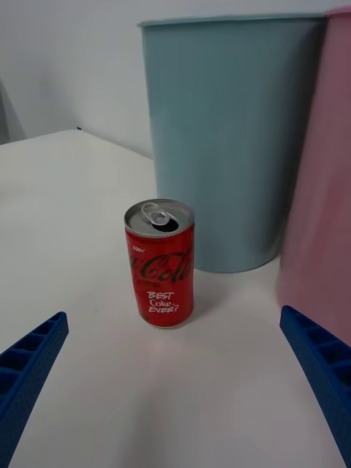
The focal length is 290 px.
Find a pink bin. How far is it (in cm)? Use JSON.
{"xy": [322, 183], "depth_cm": 18.2}
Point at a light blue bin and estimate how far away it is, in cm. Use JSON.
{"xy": [219, 138], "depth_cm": 22.5}
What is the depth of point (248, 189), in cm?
25.1
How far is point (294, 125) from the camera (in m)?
0.225
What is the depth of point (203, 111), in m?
0.215
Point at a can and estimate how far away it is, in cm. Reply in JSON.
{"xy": [160, 261], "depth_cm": 20.6}
